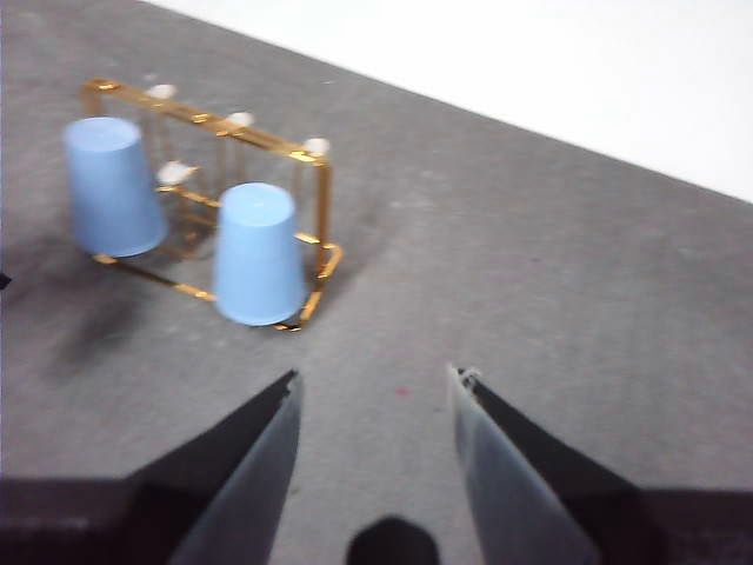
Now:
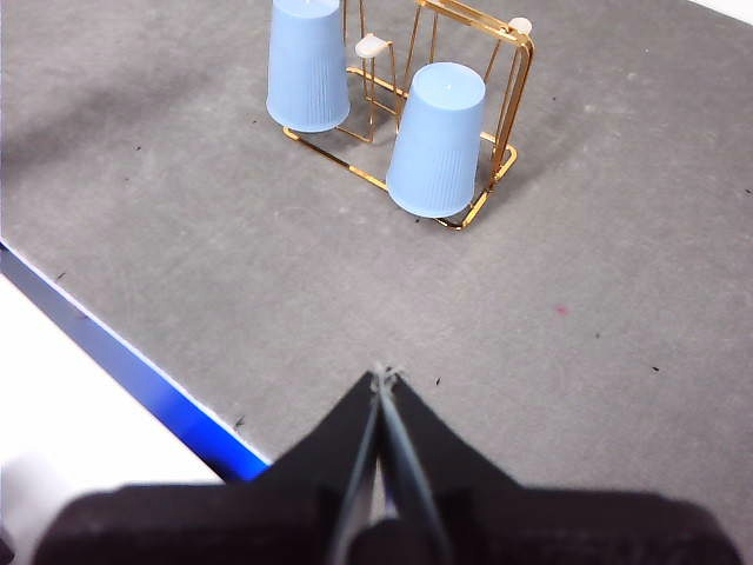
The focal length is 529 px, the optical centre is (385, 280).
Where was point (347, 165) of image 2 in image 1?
[172, 283]
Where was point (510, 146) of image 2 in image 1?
[331, 245]
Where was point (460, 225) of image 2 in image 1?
[297, 325]
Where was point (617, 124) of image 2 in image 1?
[421, 215]
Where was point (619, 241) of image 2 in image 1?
[441, 319]
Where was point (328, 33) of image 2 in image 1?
[131, 161]
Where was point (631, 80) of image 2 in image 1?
[426, 177]
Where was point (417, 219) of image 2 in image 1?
[252, 327]
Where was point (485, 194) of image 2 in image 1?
[315, 293]
